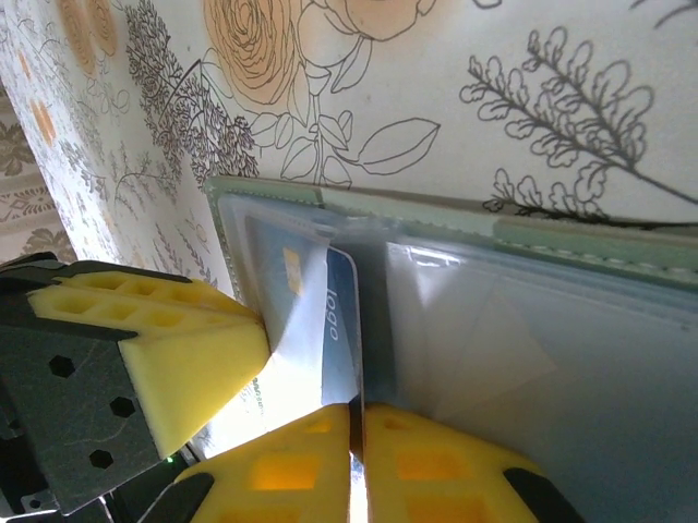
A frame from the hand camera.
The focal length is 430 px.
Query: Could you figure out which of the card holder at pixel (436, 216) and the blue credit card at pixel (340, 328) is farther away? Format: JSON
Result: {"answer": "blue credit card"}
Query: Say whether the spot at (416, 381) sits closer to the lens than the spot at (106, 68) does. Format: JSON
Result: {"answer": true}
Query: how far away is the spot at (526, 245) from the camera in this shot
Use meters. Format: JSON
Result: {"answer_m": 0.062}
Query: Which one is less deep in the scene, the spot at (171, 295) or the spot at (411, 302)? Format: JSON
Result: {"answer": "spot at (411, 302)"}
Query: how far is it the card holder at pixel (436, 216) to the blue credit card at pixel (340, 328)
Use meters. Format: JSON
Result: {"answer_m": 0.037}
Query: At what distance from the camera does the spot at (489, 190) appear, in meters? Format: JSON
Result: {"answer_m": 0.065}
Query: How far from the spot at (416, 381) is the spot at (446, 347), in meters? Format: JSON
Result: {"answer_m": 0.014}
